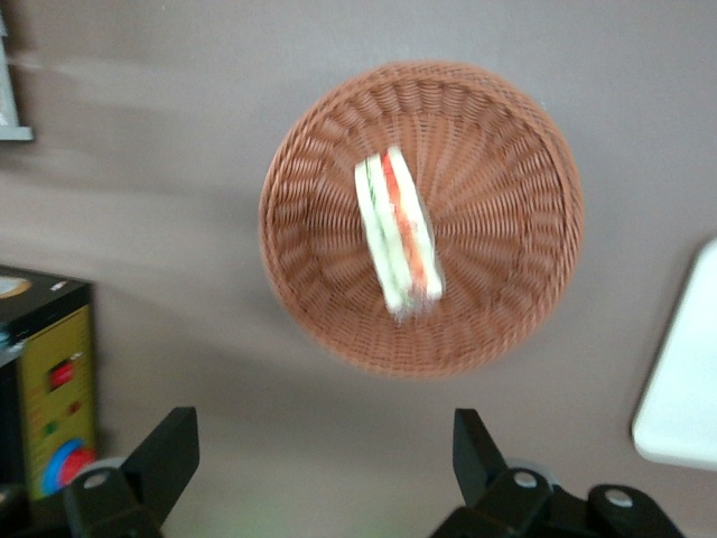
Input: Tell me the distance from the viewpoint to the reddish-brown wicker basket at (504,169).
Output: It's 41.5 centimetres away.
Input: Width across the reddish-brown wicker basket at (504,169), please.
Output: Something like 29.0 centimetres.
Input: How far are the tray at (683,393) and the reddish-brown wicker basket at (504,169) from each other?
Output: Roughly 33.5 centimetres in a straight line.
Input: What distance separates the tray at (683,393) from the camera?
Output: Close to 48.8 centimetres.
